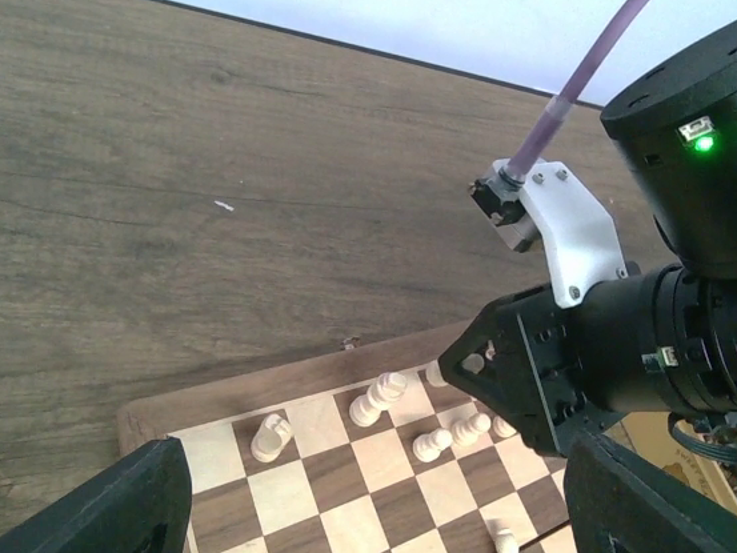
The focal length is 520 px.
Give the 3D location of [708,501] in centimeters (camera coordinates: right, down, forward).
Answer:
(4.3, 2.9, 6.5)

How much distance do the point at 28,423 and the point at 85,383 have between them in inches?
1.28

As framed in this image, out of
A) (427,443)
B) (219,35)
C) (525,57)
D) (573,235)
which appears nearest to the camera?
(573,235)

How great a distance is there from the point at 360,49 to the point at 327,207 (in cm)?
27.0

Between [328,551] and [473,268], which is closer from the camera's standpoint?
[328,551]

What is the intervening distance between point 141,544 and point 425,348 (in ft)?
0.934

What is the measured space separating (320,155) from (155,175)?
139 millimetres

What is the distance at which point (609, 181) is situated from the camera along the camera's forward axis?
602 mm

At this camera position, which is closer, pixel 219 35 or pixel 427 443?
pixel 427 443

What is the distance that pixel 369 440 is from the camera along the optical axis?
30.5 cm

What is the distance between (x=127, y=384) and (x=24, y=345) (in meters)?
0.059

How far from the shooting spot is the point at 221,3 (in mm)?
537

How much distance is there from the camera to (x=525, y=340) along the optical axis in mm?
208

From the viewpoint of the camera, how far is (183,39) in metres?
0.477

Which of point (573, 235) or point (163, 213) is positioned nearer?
point (573, 235)

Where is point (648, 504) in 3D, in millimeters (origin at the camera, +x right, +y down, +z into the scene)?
(37, 30, 67)

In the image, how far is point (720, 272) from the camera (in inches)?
6.05

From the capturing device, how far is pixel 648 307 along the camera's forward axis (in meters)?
0.190

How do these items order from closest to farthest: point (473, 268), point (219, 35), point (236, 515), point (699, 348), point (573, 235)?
point (699, 348) < point (573, 235) < point (236, 515) < point (473, 268) < point (219, 35)

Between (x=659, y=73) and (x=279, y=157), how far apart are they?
1.061ft

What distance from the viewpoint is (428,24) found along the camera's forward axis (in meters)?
0.593

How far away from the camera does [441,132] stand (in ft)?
1.769

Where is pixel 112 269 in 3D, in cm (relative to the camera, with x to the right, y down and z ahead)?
(-16.3, -0.4, 33.3)
